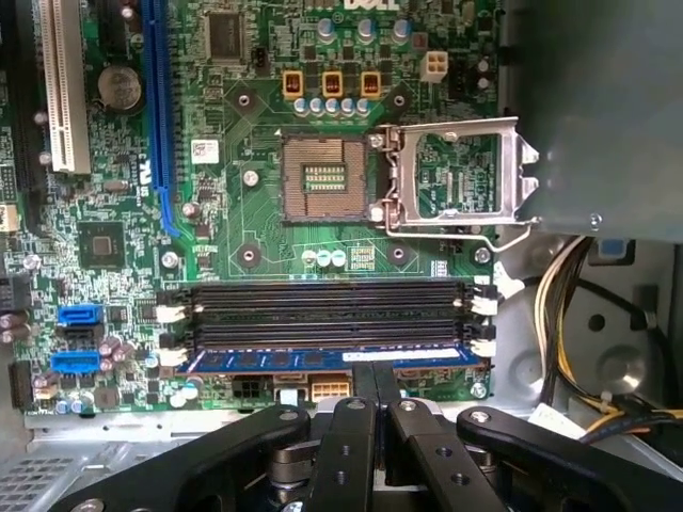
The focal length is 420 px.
> How wide do my fingers need to spread to hold the open processor socket near [326, 177]?
Roughly 4.0 centimeters.
> Could you tell me how far apart the ram near [300, 357] and the open processor socket near [326, 177] really are?
Roughly 8.8 centimeters.
